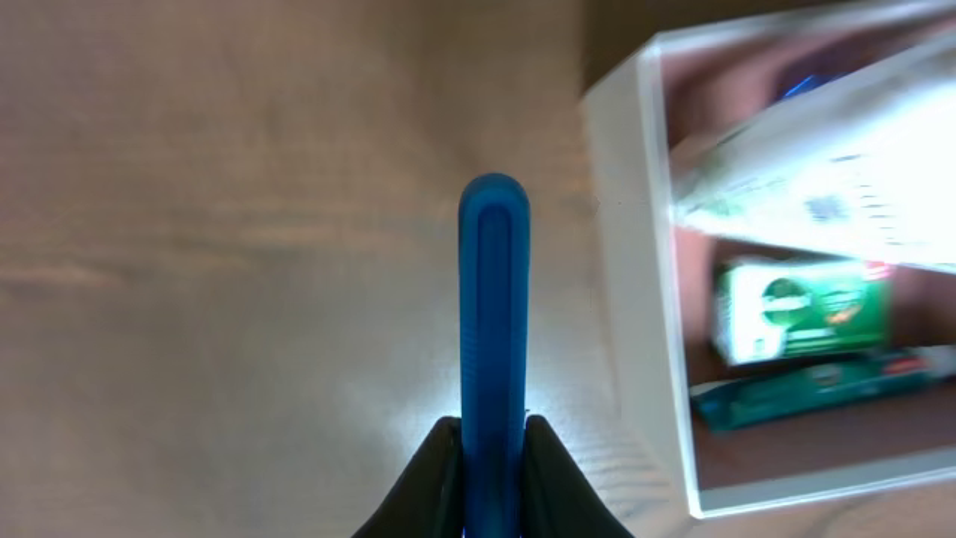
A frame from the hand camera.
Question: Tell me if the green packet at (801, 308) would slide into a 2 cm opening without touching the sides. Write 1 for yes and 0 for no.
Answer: 0

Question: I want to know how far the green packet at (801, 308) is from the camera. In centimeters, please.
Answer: about 25.5 cm

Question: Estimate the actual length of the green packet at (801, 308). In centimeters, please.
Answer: about 9.3 cm

